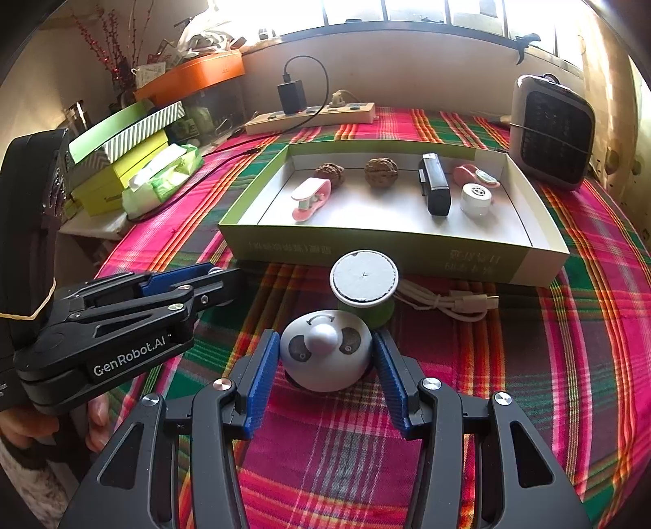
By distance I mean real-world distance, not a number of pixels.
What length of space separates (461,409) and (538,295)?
0.412 feet

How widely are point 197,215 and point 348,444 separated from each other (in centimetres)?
26.7

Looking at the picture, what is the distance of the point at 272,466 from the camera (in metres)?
0.094

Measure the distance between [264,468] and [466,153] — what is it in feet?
0.982

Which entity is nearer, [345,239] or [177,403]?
[177,403]

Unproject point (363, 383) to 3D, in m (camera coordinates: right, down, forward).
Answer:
(0.020, 0.056, 0.118)

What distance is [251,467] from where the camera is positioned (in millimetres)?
94

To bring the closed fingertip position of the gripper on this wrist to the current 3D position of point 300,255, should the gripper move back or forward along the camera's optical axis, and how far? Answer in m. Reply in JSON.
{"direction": "forward", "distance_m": 0.037}

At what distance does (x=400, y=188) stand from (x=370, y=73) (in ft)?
1.404

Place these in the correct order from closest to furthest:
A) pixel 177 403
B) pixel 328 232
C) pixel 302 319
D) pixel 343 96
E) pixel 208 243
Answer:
pixel 177 403, pixel 302 319, pixel 328 232, pixel 208 243, pixel 343 96

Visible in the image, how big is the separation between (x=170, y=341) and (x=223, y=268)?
0.364 feet

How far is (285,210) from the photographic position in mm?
223

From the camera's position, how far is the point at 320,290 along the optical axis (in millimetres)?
161

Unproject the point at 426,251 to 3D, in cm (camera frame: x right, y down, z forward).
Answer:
(5.9, -1.2, 13.4)

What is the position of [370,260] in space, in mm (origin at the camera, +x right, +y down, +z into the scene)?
(24, -6, 127)

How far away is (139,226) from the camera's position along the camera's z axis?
281 millimetres

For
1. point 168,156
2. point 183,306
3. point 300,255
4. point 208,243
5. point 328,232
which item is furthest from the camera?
point 168,156

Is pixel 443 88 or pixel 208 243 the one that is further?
pixel 443 88

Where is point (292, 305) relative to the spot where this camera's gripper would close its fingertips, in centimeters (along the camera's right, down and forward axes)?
(-2.0, -1.6, 2.8)

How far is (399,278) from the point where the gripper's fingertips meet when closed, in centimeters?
6.2

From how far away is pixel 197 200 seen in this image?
0.929ft

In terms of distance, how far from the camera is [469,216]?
182mm

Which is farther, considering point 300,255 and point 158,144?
point 158,144

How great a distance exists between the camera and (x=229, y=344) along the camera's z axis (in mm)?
146

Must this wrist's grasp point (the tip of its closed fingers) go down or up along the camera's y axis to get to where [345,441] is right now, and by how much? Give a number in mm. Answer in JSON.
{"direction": "down", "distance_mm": 44}

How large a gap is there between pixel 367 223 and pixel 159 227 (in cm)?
25.0

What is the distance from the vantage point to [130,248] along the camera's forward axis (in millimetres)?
250
